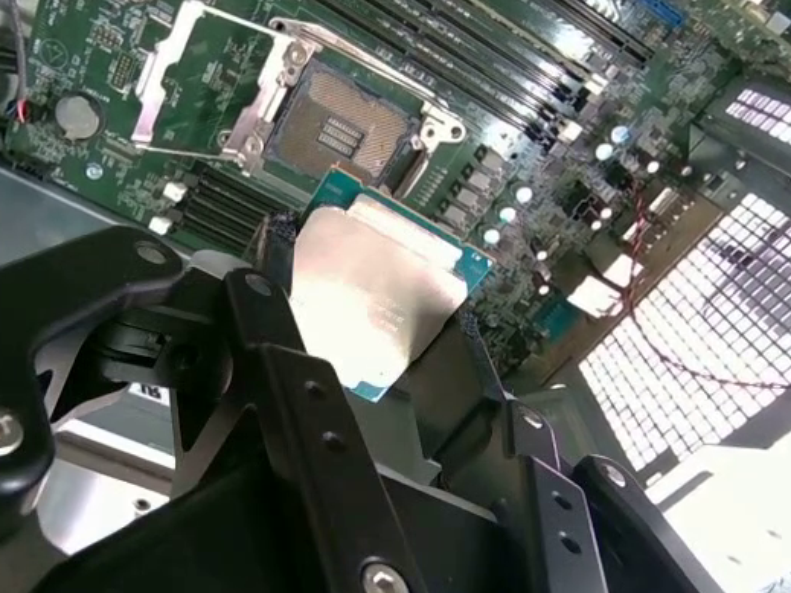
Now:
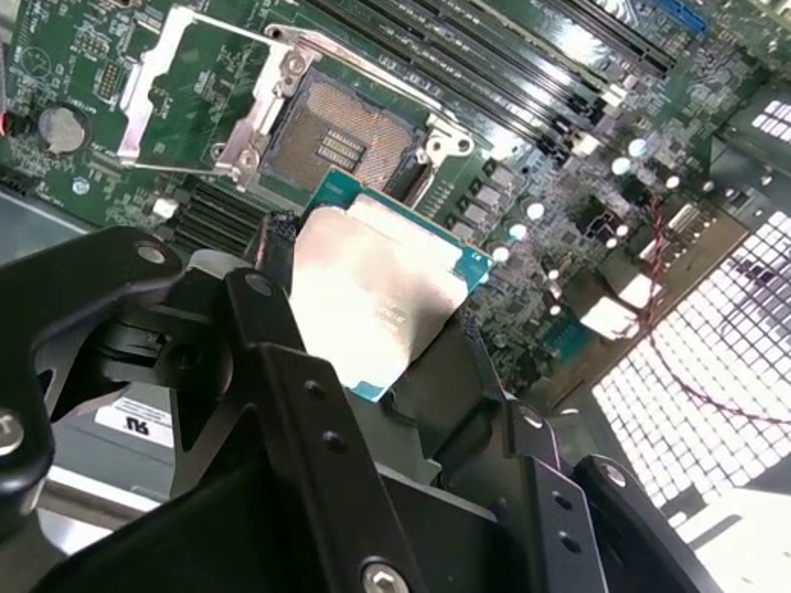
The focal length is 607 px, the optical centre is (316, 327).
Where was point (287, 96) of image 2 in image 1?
[289, 86]
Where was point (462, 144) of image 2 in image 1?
[454, 131]
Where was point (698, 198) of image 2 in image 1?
[678, 183]
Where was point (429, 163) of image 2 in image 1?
[423, 149]
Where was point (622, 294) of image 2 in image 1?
[606, 274]
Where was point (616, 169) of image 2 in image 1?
[600, 155]
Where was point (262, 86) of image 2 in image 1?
[267, 75]
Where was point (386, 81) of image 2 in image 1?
[383, 71]
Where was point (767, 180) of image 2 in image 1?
[741, 164]
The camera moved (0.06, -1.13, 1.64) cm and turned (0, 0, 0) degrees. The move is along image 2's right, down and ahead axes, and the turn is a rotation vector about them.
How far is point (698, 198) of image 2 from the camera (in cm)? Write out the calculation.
Same point in image 1: (678, 183)
Lens distortion: small
Without the rotation = (678, 183) rotated by (0, 0, 0) degrees = (678, 183)
Shift in x = 678 - 698 = -20 px
Pixels from centre = 678 - 316 = 362 px
Depth = (focal length · move right - pixels from centre · move ahead) / shift = (607 · 0.06 - 362 · 1.64) / (-20) = (36.42 - 593.68) / (-20) = -557.26 / (-20) = 27.9 cm
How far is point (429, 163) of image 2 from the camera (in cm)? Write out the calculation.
Same point in image 1: (423, 149)
Lens distortion: small
Without the rotation = (423, 149) rotated by (0, 0, 0) degrees = (423, 149)
Shift in y = 149 - 163 = -14 px
Pixels from centre = 149 - 327 = -178 px
Depth = (focal length · move down - pixels from centre · move ahead) / shift = (607 · (-1.13) - (-178) · 1.64) / (-14) = (-685.91 - (-291.92)) / (-14) = -393.99 / (-14) = 28.1 cm
